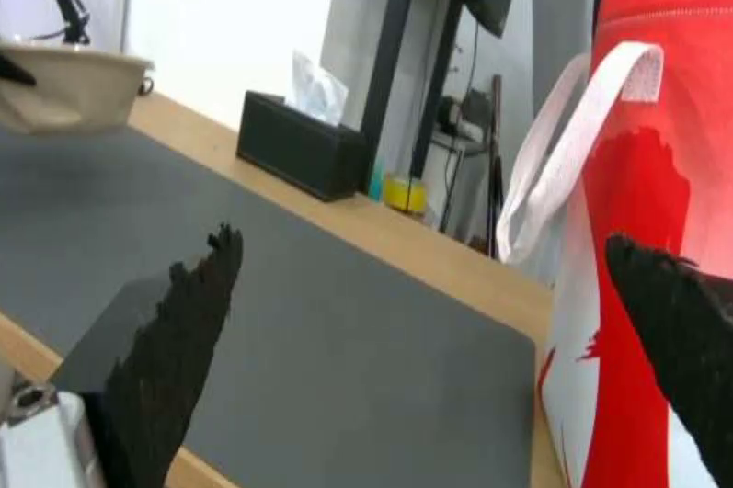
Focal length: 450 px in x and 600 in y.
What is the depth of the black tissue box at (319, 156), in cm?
86.9
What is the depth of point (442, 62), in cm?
147.8
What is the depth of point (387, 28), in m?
1.04
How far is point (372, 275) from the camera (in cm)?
60.9
